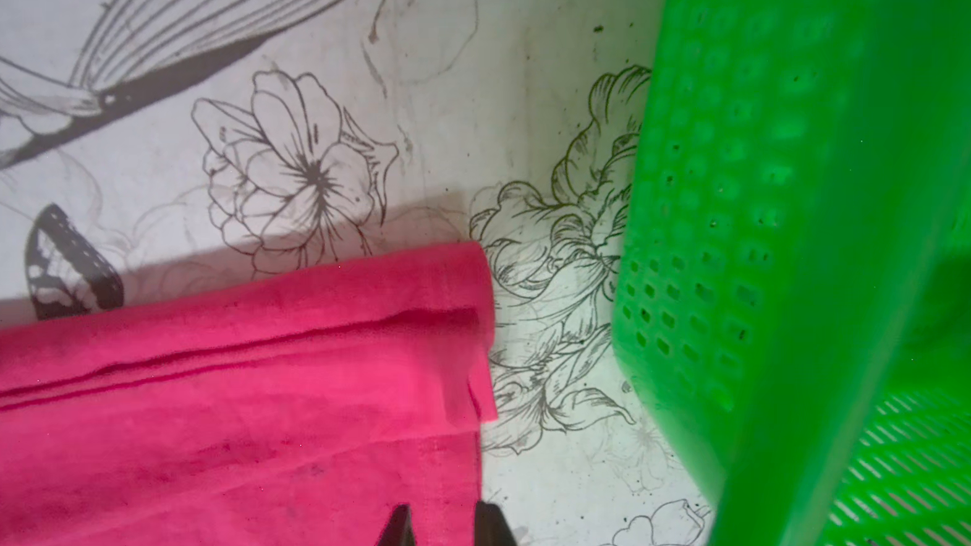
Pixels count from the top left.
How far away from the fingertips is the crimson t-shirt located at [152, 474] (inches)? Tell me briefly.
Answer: I estimate 3.8 inches.
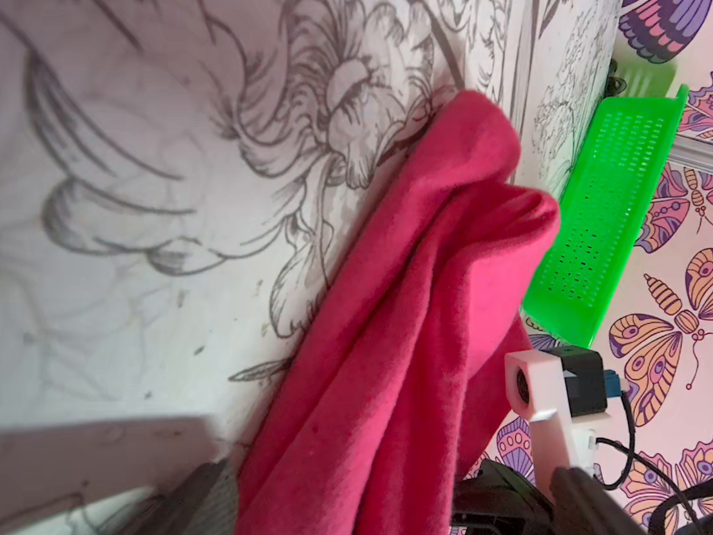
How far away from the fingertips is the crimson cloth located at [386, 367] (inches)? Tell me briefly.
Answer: I estimate 1.1 inches.
